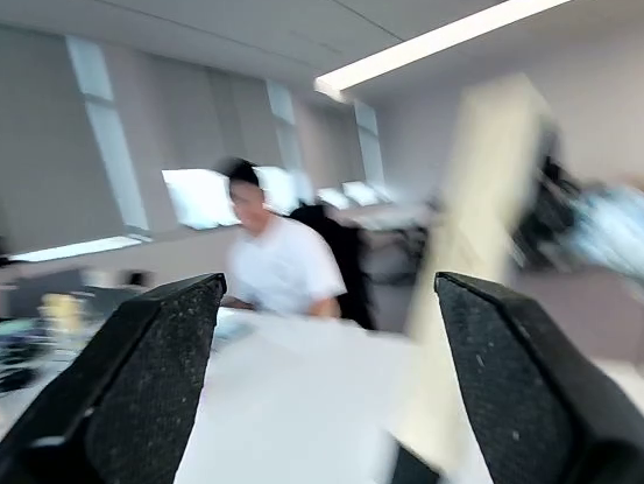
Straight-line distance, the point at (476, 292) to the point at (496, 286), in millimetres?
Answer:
About 7 mm.
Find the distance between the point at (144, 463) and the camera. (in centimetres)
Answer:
About 6.1 cm.
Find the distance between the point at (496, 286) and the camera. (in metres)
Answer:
About 0.081 m.
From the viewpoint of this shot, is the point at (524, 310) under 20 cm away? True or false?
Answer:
True.
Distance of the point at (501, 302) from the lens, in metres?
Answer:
About 0.069 m.
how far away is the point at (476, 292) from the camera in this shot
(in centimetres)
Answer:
About 7.7 cm.
